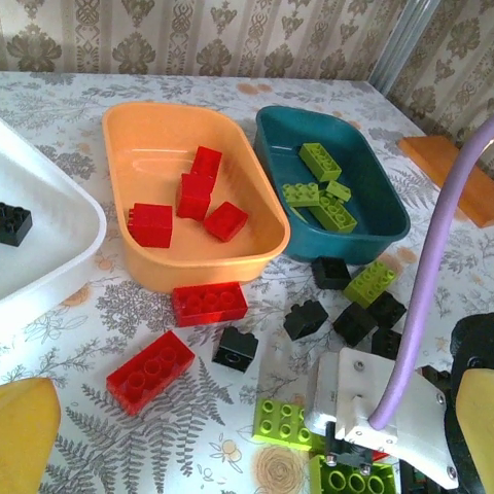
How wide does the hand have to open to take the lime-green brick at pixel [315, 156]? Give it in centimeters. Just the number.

3.8

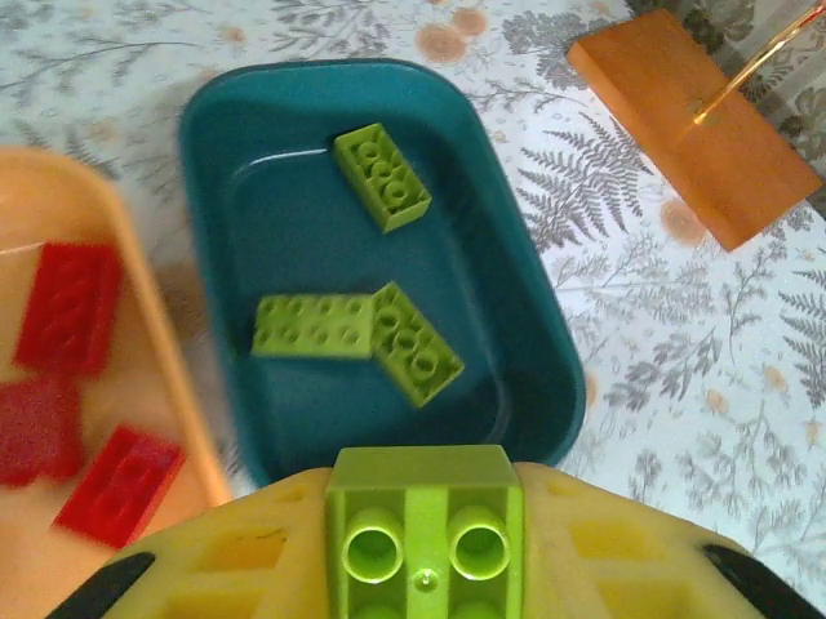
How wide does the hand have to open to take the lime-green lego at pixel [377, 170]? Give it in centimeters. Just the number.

3.7

